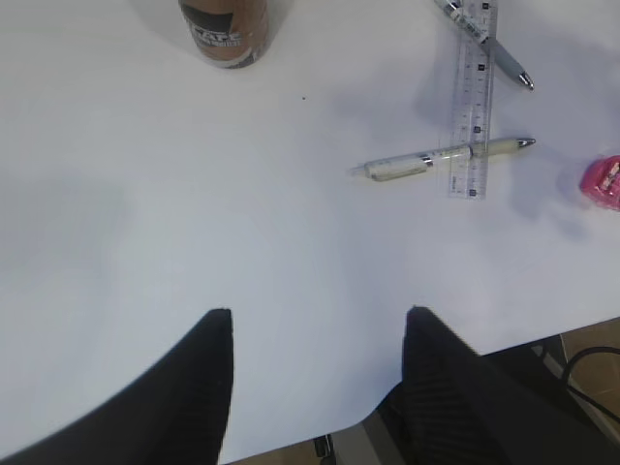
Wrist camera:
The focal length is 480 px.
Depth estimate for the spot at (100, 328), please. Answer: 358mm
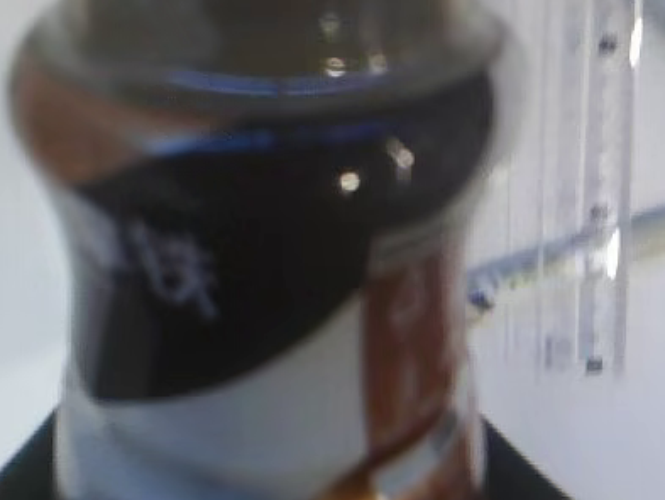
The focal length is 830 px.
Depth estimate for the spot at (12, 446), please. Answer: 282mm
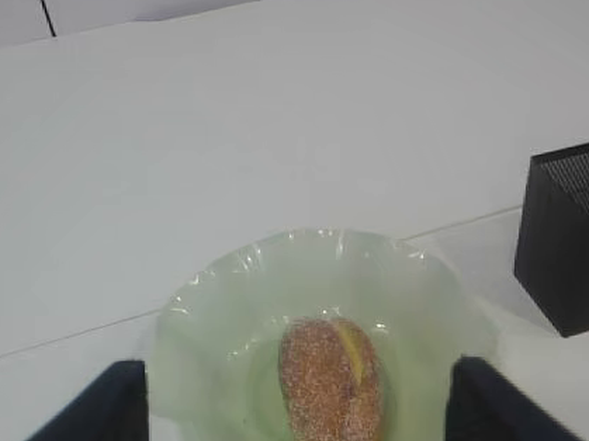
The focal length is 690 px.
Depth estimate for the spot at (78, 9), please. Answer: 965mm
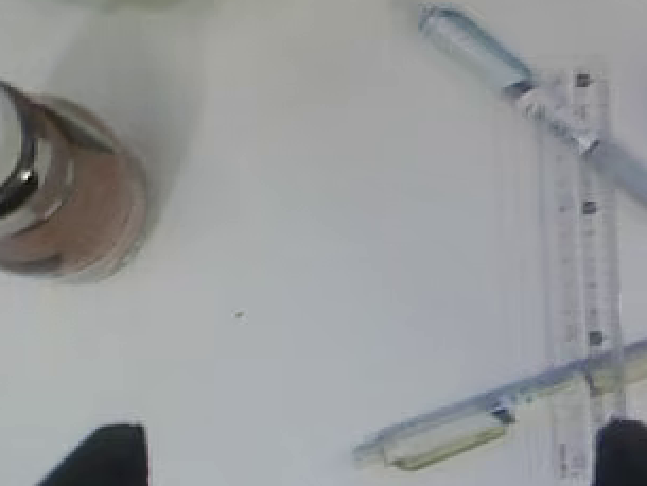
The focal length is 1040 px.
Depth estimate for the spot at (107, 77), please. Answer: 414mm
